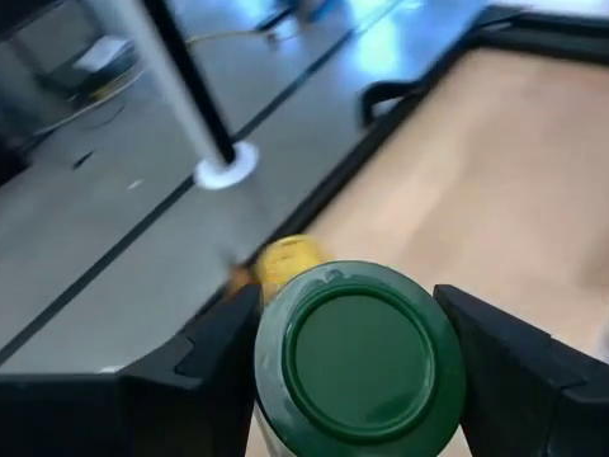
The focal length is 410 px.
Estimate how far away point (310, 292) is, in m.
0.087
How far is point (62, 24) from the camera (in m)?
3.117
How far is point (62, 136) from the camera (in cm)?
248.8
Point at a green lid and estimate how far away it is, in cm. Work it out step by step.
Position in the image: (363, 387)
Endpoints: (255, 358), (459, 358)
Size in pixels = 459 − 255 = 204 px
Physical size ≈ 4.1 cm
Distance = focal length × physical size / size in pixels = 410 × 4.1 / 204 = 8.2 cm
